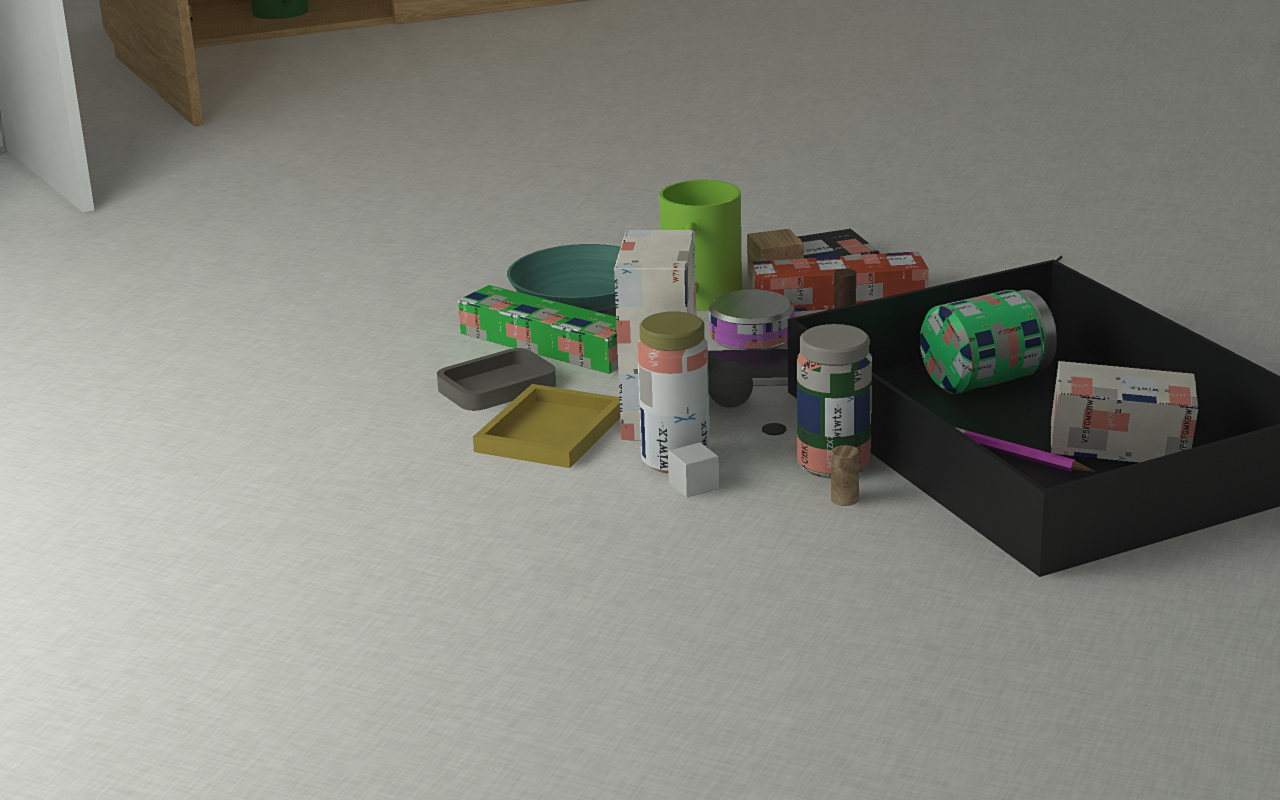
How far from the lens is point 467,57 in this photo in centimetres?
305.8

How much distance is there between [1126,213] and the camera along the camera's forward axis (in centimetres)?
235.6

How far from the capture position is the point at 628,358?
182.8cm

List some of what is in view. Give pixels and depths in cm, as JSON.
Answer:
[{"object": "cylinder", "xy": [845, 475], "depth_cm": 172.2}, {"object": "mug", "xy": [711, 231], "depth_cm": 209.9}]

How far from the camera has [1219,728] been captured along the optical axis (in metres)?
1.421

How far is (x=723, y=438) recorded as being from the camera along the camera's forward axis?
1.860 metres

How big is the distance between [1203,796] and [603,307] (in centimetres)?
93.4

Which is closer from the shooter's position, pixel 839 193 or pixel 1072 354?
pixel 1072 354

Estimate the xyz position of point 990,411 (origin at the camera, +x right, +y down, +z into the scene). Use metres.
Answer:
(0.321, 0.011, 1.886)

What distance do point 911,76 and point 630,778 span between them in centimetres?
170.1

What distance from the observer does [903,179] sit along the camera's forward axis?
2490mm

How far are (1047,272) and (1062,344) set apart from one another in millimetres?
72

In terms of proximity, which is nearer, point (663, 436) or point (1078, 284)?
point (663, 436)

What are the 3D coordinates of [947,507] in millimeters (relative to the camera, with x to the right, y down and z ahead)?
(257, 90, 1722)

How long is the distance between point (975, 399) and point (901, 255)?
0.287 metres

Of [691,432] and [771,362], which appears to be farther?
[771,362]

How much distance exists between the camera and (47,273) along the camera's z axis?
2.299 meters

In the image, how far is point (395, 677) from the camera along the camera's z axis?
151.6 cm
